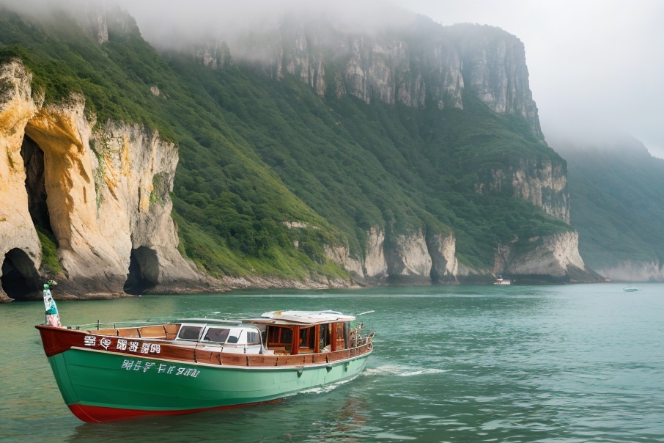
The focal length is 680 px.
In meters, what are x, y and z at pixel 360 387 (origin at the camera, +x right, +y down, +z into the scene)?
(1.14, 6.75, 27.46)

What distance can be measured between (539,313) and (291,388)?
54168mm

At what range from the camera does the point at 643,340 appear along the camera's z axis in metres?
45.9

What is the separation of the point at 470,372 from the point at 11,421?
19.9m

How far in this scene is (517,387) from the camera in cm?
2783

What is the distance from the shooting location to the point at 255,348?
23797 millimetres

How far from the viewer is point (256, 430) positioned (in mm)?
19673

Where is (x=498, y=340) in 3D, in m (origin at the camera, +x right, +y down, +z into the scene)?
(11.15, 7.99, 45.64)

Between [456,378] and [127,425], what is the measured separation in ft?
50.4

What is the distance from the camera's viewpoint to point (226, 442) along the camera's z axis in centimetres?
1826

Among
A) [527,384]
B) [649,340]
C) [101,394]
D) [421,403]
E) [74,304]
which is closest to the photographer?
[101,394]

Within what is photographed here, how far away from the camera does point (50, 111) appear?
245ft

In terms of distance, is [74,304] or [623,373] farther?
[74,304]

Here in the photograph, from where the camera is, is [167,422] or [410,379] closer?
[167,422]

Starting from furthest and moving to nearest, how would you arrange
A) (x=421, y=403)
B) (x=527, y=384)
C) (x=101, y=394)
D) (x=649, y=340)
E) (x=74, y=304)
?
(x=74, y=304) > (x=649, y=340) > (x=527, y=384) > (x=421, y=403) > (x=101, y=394)

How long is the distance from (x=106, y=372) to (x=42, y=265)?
60.6 metres

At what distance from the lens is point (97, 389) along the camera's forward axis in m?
19.2

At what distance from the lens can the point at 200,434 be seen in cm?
1896

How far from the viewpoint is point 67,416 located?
20.6 metres

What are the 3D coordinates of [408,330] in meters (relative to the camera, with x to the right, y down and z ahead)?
(5.69, 8.11, 50.47)

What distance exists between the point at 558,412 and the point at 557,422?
1654 mm

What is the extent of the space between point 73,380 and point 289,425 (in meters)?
6.51

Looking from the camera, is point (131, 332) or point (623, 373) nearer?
point (131, 332)
